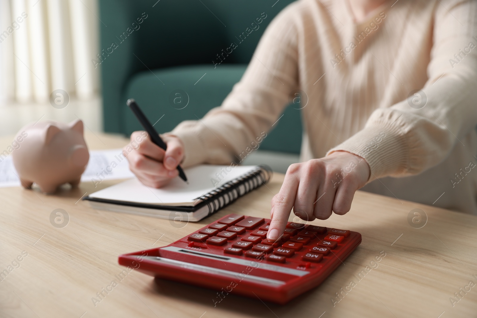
Depth comparison of the sweater sleeve located at [247, 100] and the black pen located at [151, 130]: the farther is the sweater sleeve.
The z-distance from the camera to the blank notebook page located at [175, 186] is 77.7 cm.
The black pen located at [151, 130] is approximately 0.8 cm in width.
The distance between the camera and the open notebook located at [183, 194] comes out to 73.9 cm.
Measured across, the ribbed cuff located at [379, 150] comes to 8.1 cm.
